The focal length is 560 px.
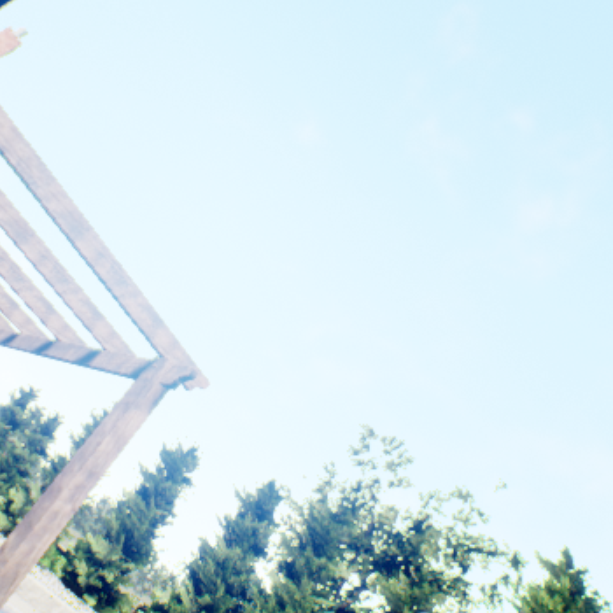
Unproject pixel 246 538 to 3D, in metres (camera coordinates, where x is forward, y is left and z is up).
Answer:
(32.35, 3.79, -12.78)

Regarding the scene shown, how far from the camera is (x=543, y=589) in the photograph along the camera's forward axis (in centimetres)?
2581

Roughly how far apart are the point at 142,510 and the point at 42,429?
17.7 metres

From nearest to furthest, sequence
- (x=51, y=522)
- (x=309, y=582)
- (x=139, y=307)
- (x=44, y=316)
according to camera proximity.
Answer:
(x=51, y=522) → (x=139, y=307) → (x=44, y=316) → (x=309, y=582)

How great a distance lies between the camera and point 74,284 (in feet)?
13.3

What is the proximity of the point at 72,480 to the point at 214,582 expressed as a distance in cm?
3140

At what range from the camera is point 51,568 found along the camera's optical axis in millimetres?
53803

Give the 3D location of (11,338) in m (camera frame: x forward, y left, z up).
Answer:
(5.36, 3.05, -0.32)

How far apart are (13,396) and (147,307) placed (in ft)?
187

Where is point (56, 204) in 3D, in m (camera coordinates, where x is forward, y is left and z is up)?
(3.12, 1.51, 0.62)

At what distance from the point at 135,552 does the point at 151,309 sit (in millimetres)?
35326

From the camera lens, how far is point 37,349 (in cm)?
491

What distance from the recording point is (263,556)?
33298 mm

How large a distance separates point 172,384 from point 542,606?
84.1ft

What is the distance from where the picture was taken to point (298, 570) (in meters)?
29.2

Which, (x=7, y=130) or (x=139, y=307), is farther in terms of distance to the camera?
(x=139, y=307)

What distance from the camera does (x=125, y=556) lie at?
33.8 m

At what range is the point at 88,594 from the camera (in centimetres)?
3129

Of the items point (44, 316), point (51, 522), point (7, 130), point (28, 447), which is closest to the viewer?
point (7, 130)

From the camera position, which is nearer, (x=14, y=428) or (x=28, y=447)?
(x=28, y=447)

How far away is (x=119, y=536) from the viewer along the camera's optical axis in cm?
3365

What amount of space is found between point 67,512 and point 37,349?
215 centimetres
